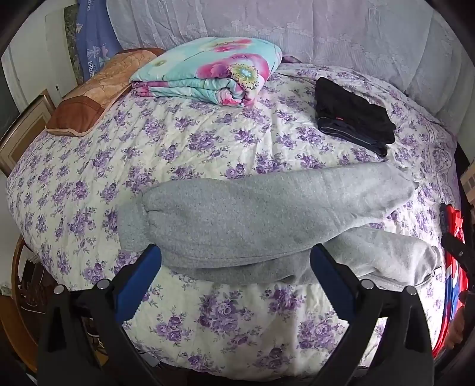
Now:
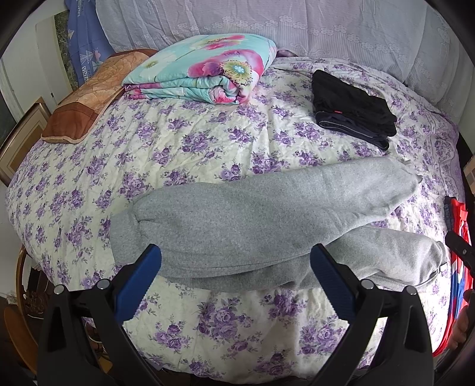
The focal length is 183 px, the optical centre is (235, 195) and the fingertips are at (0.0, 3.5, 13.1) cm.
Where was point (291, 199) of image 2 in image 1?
[293, 198]
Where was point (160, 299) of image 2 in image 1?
[162, 290]
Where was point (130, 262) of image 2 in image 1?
[133, 257]
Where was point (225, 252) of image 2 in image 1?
[231, 244]
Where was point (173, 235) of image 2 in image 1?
[181, 225]
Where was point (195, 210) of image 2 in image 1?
[203, 203]
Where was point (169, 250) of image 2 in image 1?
[177, 239]
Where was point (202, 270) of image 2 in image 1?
[208, 260]
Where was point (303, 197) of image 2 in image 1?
[304, 196]
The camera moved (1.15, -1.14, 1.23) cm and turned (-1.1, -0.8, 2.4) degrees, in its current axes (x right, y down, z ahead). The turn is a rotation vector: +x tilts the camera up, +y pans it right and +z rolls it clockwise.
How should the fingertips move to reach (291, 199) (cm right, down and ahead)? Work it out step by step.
Same point in image 1: (293, 198)
Lens distortion: small
Without the rotation = (293, 198) rotated by (1.1, 0.8, -2.4) degrees = (296, 192)
Shift in y = 192 − 199 = -7 px, too small to triangulate
Depth by eye ≈ 28.4 cm
Right of the camera ≈ 9.1 cm
Down from the camera ≈ 0.7 cm
Offset = (right, down, depth) − fingertips = (9.1, 0.7, 28.4) − (0.0, 3.5, 13.1) = (9.1, -2.8, 15.3) cm
Would closing now pinch that exact spot? no
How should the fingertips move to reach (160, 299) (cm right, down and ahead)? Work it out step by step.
Same point in image 1: (162, 290)
Lens distortion: too large to triangulate
Depth by eye ≈ 21.4 cm
Right of the camera ≈ -10.6 cm
Down from the camera ≈ 14.8 cm
Offset = (right, down, depth) − fingertips = (-10.6, 14.8, 21.4) − (0.0, 3.5, 13.1) = (-10.6, 11.3, 8.3) cm
Would closing now pinch that exact spot? no
